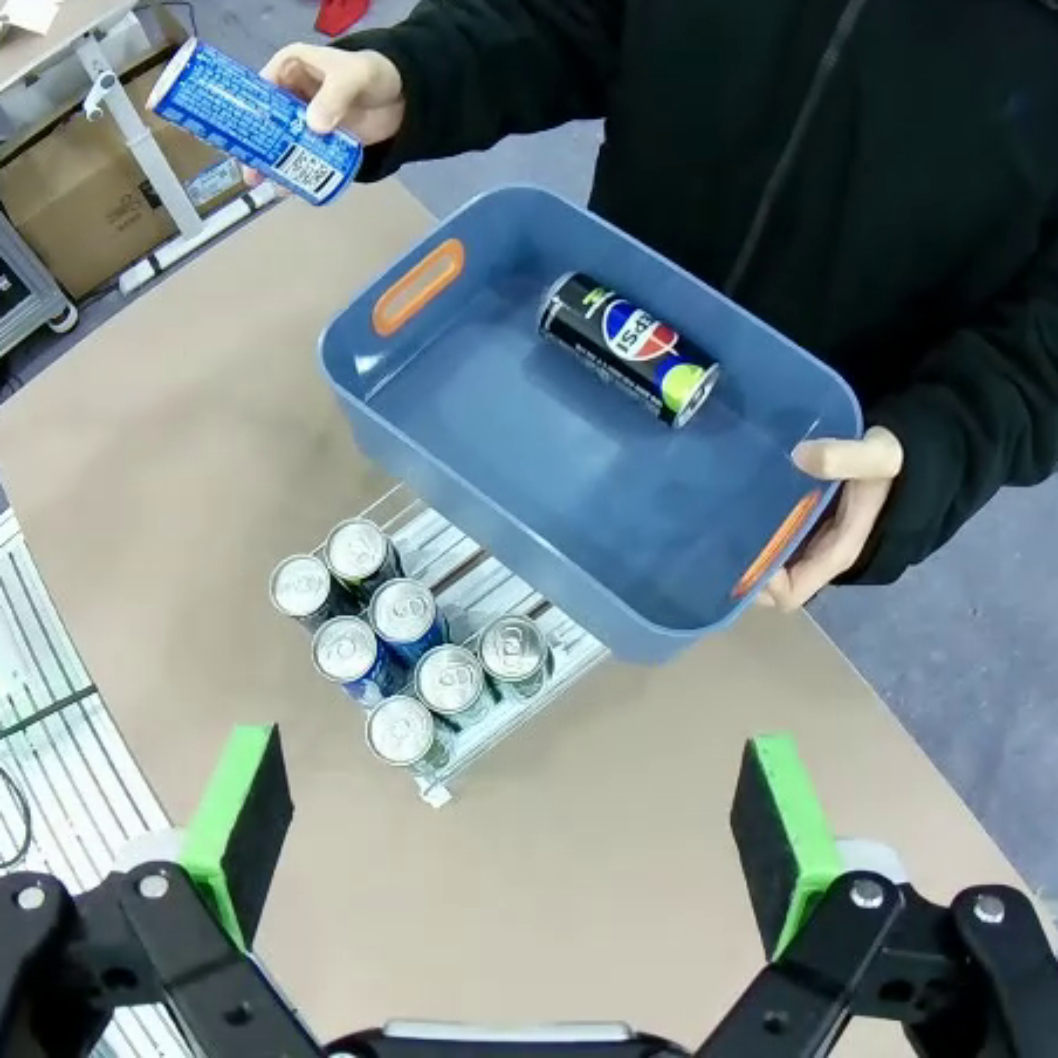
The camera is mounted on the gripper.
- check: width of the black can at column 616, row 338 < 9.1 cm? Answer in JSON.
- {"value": true}
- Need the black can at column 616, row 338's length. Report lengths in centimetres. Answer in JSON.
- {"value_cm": 12.3}
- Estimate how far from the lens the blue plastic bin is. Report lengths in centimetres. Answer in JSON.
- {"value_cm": 53.3}
